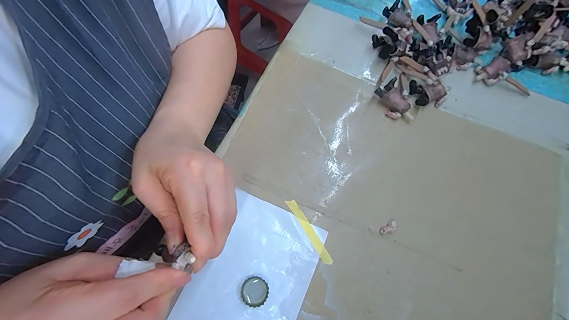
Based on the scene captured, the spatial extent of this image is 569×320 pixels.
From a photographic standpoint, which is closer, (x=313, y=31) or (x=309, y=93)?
(x=309, y=93)

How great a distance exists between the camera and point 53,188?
179 mm

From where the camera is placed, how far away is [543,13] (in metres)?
0.362

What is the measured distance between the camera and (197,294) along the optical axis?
0.258 meters

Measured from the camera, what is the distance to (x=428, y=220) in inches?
11.47

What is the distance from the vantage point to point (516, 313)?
0.265 meters

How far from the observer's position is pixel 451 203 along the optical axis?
0.295 m

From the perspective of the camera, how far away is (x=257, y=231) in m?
0.284

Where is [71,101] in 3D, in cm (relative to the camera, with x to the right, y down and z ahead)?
(-15.9, -4.4, 18.5)

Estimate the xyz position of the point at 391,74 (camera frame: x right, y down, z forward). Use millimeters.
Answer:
(156, -124, 362)

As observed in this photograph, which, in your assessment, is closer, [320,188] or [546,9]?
[320,188]

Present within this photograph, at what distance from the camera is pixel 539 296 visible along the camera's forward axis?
0.270 metres

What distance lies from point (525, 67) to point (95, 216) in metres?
0.565

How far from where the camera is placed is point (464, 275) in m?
0.275

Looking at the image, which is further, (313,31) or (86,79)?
(313,31)

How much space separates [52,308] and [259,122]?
248mm

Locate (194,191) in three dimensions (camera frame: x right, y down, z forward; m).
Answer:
(-0.065, 0.023, 0.180)

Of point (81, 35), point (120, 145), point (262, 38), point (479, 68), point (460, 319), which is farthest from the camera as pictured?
point (262, 38)

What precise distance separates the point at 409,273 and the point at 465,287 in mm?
61

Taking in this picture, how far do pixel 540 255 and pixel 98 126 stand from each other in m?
0.469

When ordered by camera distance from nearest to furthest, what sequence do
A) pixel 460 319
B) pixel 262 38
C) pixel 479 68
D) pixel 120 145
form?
pixel 120 145 < pixel 460 319 < pixel 479 68 < pixel 262 38

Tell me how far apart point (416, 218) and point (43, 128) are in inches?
13.73

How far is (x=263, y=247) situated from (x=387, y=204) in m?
0.157
